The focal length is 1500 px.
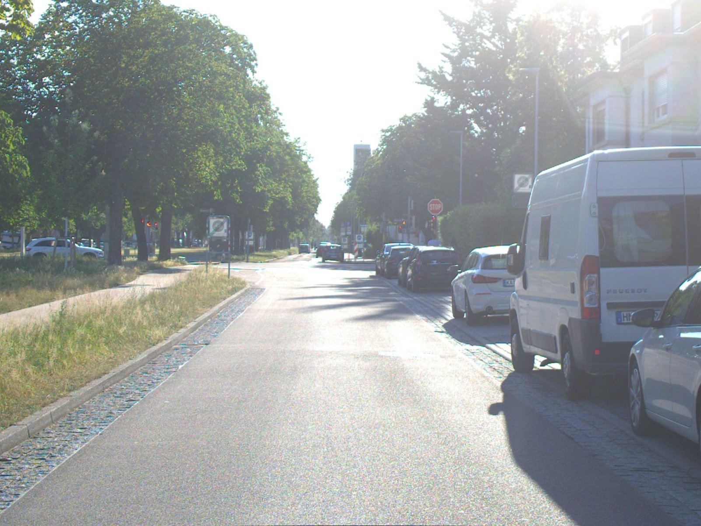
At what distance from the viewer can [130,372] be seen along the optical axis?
17.1 meters

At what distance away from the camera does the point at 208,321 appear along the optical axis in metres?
27.4

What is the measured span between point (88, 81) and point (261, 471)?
5071 centimetres

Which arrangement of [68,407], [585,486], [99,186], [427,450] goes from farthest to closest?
[99,186] > [68,407] > [427,450] > [585,486]

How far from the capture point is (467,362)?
64.3 feet

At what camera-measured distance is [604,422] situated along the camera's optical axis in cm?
1309

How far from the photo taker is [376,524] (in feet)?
25.6

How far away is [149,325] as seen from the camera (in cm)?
2275

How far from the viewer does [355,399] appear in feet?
46.5

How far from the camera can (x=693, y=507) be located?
28.5ft

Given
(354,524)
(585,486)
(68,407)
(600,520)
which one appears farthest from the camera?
(68,407)

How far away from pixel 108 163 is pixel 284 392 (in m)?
44.3

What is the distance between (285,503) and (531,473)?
2.02 meters

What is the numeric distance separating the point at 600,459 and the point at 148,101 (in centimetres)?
4493

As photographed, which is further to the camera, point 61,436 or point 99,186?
point 99,186

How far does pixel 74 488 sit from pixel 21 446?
2198 mm

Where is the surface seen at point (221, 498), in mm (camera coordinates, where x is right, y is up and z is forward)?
(-742, -1345, 8625)

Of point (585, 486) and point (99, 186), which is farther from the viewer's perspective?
point (99, 186)

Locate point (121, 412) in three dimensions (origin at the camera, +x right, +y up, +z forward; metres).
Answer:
(-2.03, -1.32, 13.32)

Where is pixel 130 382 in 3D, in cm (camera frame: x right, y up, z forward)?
(-242, -130, 1653)

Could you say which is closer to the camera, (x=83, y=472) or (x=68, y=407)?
(x=83, y=472)

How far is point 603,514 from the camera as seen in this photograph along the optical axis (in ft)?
27.5

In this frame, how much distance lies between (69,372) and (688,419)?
714 cm
